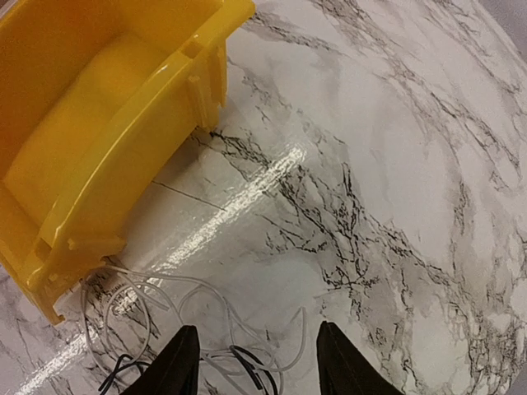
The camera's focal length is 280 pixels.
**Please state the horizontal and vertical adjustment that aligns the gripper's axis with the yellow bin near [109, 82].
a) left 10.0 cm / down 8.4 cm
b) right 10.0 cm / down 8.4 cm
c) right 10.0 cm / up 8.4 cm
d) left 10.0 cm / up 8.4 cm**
d) left 10.0 cm / up 8.4 cm

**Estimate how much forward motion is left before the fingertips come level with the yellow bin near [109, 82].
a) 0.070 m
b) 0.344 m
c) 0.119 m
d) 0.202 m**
c) 0.119 m

